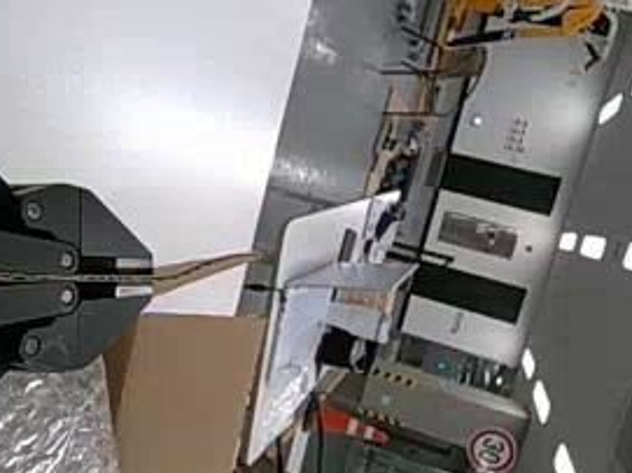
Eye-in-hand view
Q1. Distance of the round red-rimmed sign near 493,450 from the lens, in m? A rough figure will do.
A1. 4.82 metres.

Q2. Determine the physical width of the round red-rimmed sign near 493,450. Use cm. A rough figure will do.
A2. 46 centimetres.

